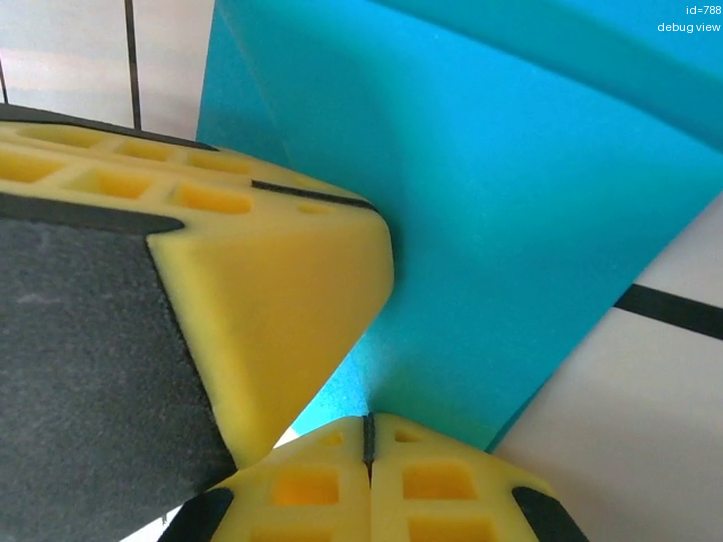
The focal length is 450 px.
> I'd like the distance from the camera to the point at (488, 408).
About 77 mm.
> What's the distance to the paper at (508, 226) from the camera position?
Estimated at 68 mm.
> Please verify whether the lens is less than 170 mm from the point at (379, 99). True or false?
true
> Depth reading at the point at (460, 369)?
Depth: 79 mm.
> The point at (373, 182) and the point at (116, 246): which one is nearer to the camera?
The point at (116, 246) is closest.
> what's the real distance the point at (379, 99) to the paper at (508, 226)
Estimated: 31 mm.
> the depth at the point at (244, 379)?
Somewhere near 54 mm.
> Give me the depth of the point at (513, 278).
Around 69 mm.
